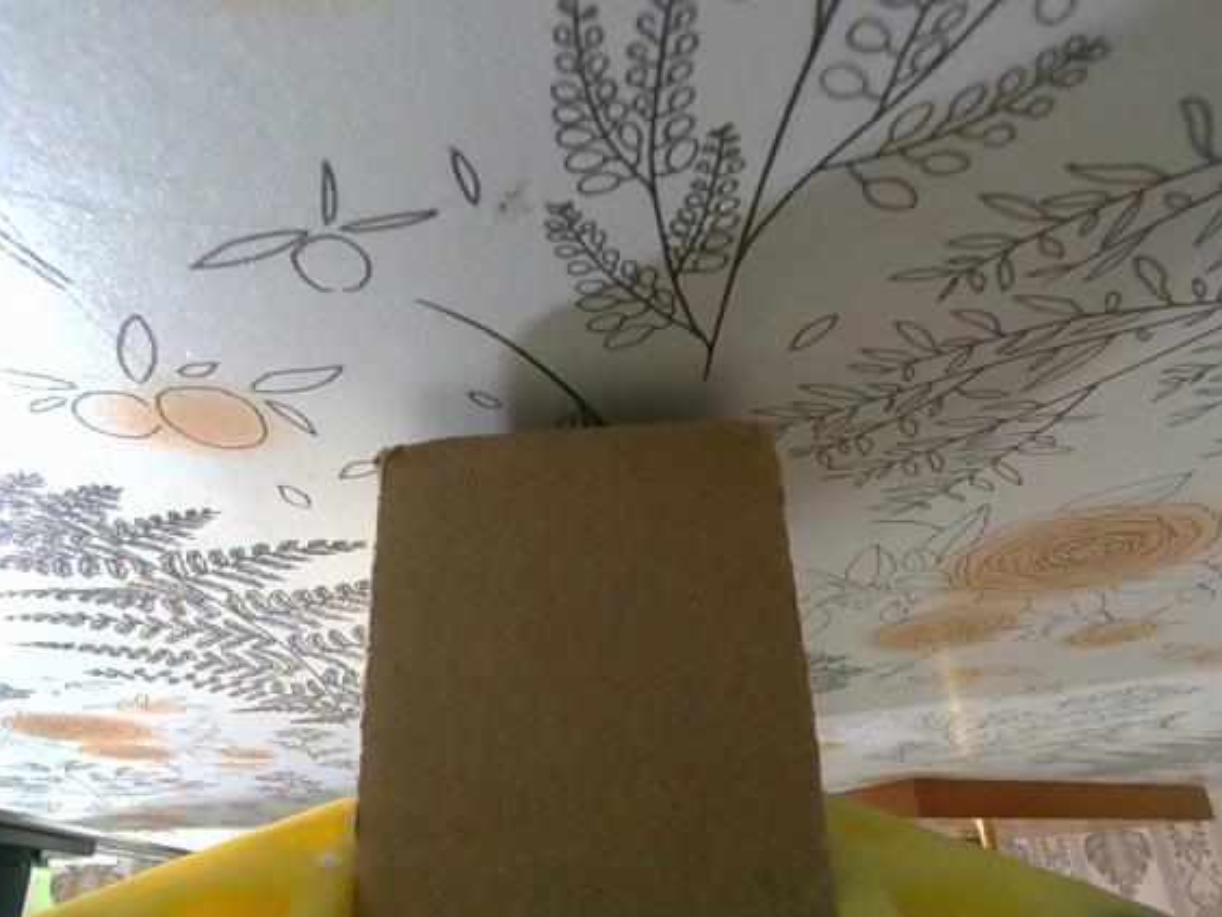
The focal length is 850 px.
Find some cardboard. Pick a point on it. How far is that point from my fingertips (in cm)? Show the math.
Where the fingertips would meet: pixel (591, 830), depth ≈ 9.4 cm
Cardboard: pixel (594, 840), depth ≈ 7.1 cm
Forward = object depth − fingertip depth = 7.1 − 9.4 = -2.3 cm
Right of the fingertips ≈ 0.0 cm
Down from the fingertips ≈ -0.7 cm
Distance = √(forward² + right² + down²) = √((-2.3)² + 0.0² + (-0.7)²) = 2.4 cm
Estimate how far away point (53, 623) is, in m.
0.153
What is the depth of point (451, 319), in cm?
7.7
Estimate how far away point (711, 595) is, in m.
0.076
